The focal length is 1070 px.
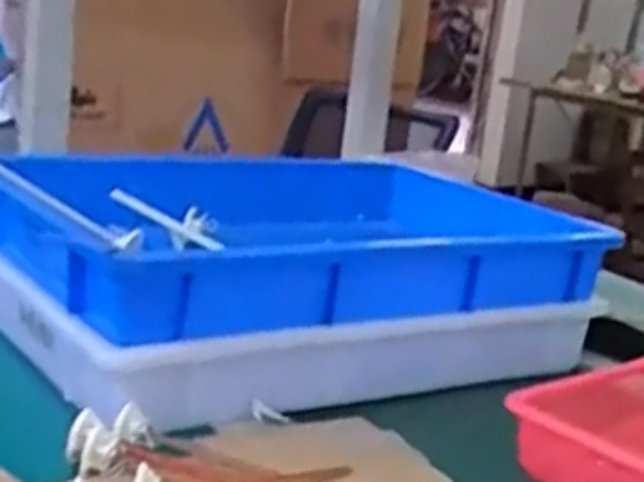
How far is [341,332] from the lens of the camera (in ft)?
3.00

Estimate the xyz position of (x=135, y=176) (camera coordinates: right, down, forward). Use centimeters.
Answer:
(-20.0, -6.9, 114.5)

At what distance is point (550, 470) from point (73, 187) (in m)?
0.54

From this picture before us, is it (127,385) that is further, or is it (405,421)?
(405,421)

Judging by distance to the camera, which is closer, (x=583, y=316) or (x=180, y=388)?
(x=180, y=388)

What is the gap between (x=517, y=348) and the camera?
3.481 feet

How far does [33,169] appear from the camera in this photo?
3.418ft

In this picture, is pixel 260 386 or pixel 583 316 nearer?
pixel 260 386

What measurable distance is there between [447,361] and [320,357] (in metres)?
0.15

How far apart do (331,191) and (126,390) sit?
539mm

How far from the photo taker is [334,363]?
945mm

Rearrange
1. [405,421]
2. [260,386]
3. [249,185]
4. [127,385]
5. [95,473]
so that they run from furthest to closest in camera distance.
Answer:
[249,185]
[405,421]
[260,386]
[127,385]
[95,473]

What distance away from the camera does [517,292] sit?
3.341 feet

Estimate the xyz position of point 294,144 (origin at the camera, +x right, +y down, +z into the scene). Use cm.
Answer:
(-6.3, -22.4, 246.4)

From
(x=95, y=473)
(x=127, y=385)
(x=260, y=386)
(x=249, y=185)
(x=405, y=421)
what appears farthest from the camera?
(x=249, y=185)

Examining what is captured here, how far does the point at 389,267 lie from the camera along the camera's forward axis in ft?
3.00

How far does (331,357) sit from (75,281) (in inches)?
9.52

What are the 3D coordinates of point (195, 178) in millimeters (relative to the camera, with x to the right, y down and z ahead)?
(-144, -71, 1212)

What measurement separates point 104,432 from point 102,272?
0.13 m

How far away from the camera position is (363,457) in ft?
2.70

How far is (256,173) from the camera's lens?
124.8cm

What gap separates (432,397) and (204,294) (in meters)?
0.33

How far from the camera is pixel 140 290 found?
2.695ft
